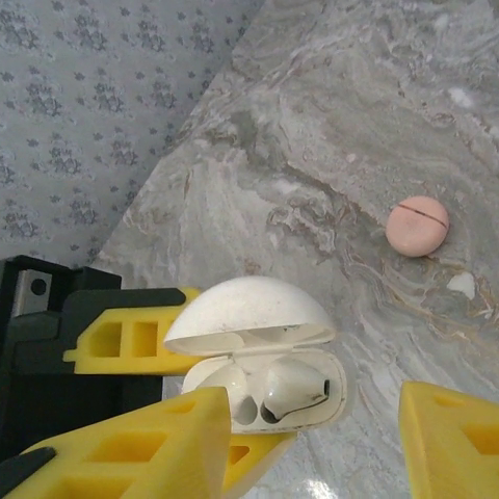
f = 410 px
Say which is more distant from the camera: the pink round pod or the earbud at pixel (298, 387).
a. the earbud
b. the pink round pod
b
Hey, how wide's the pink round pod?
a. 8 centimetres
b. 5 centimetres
b
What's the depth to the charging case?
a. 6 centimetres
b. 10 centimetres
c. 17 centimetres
b
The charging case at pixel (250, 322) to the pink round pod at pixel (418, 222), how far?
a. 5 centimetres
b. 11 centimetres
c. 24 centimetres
c
